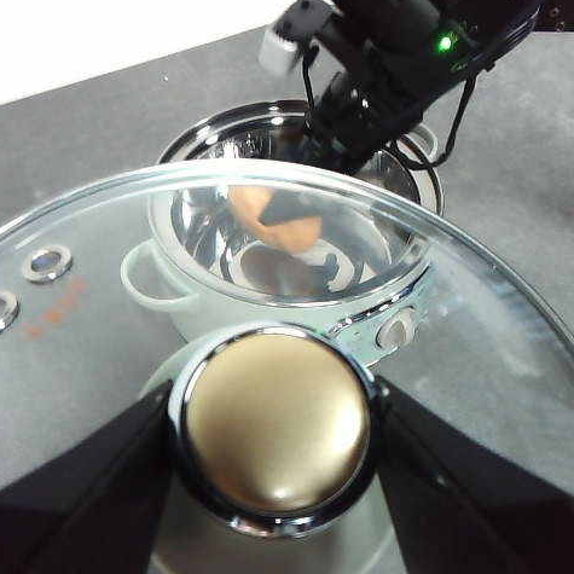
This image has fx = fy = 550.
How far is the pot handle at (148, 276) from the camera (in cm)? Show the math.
True span ≈ 6.2 cm
Opposite edges: (128, 251), (177, 311)
Span in the image = √((177 − 128)² + (311 − 251)²) = 77 px
Distance from the camera = focal length × true span ÷ span in the image = 550 × 6.2 ÷ 77 = 44.3 cm
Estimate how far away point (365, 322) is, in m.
0.40
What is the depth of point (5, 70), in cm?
73.2
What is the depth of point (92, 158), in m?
0.69
